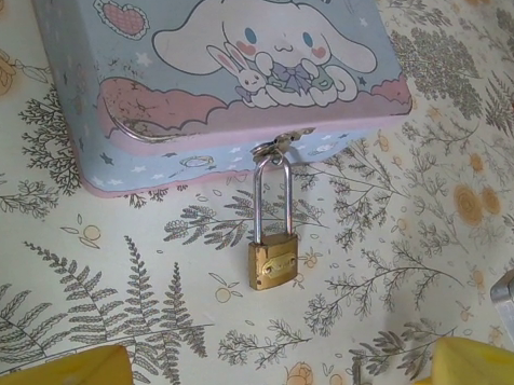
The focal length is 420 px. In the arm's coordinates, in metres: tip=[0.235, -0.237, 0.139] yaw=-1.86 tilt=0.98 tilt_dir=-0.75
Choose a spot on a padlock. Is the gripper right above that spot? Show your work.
Padlock: pixel (273, 253)
Going straight down, the gripper lands at: (129, 373)
Error right in the image ~ 0.064 m
Error up in the image ~ 0.060 m
Image right, in the arm's axes = (cos(yaw), sin(yaw)) = (cos(-1.86), sin(-1.86)) = (-0.285, -0.958)
Image up, in the arm's axes = (-sin(yaw), cos(yaw)) = (0.958, -0.285)
Move = error right * image right + error up * image up = 0.064 * (-0.285, -0.958) + 0.060 * (0.958, -0.285) = (0.039, -0.078) m
Target = tip + move = (0.235, -0.237) + (0.039, -0.078) = (0.274, -0.315) m
Length of the move = sqrt(0.039**2 + (-0.078)**2) = 0.087 m
Lined up (within 0.02 m)? 0.087 >= 0.02, so no
